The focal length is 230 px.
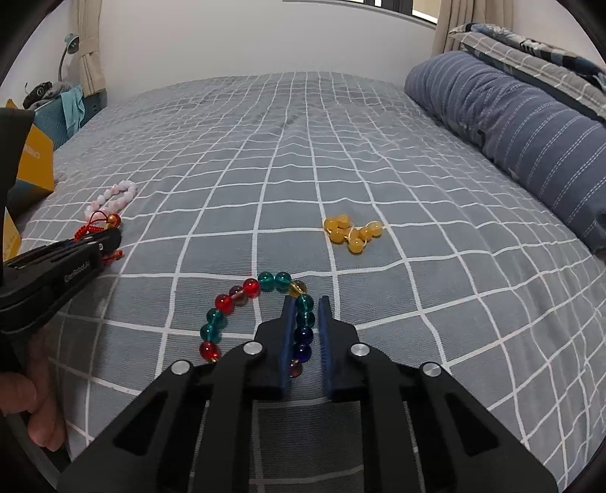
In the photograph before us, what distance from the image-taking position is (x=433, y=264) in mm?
147

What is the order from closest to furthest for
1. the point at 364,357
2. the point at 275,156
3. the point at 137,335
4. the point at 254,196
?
1. the point at 364,357
2. the point at 137,335
3. the point at 254,196
4. the point at 275,156

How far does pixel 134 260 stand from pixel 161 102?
0.85 metres

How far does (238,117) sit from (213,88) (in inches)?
16.87

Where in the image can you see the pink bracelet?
[113,197]

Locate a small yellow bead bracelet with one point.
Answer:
[350, 231]

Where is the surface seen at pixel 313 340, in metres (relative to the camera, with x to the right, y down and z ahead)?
(0.002, 0.046, 0.107)

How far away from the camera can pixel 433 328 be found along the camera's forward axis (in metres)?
0.11

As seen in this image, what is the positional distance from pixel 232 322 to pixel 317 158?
225 mm

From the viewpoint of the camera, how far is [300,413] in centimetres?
8.2

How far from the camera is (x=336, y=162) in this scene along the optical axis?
26.9 centimetres

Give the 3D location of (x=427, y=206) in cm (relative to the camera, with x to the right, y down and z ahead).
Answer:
(11.3, -3.8, 20.2)

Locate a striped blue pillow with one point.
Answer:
(522, 128)

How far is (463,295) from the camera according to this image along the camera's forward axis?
0.420 feet

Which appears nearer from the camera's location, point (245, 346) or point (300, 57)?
point (245, 346)

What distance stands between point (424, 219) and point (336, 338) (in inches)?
5.84

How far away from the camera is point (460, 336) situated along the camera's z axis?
4.24 inches

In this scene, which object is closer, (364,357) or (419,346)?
(364,357)

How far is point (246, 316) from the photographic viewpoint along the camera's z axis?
115 millimetres

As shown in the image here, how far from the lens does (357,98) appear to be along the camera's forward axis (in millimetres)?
645

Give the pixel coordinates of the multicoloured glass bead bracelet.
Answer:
[235,299]
